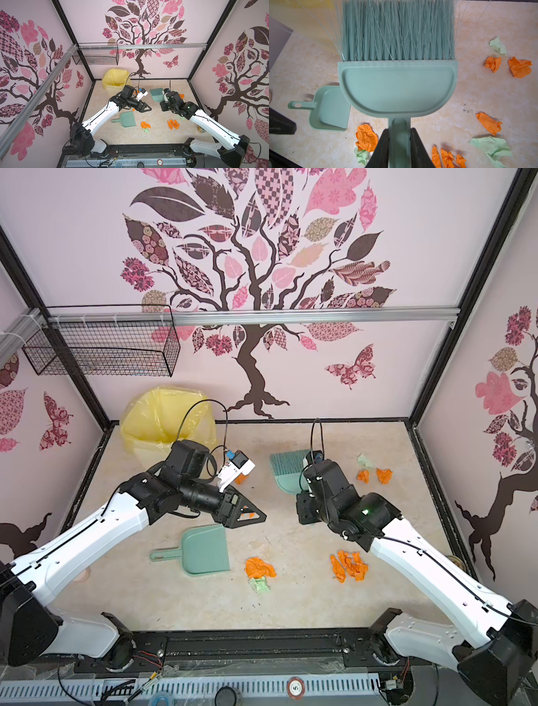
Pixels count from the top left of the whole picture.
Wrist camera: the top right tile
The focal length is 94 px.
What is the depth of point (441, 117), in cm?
28.5
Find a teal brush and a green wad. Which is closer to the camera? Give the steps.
Teal brush: at (398, 87), depth: about 9.3 cm
Green wad: at (491, 146), depth: about 23.7 cm
Comparison: 9.3 < 23.7
Closer: teal brush
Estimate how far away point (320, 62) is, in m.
0.414
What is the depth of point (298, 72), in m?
0.419
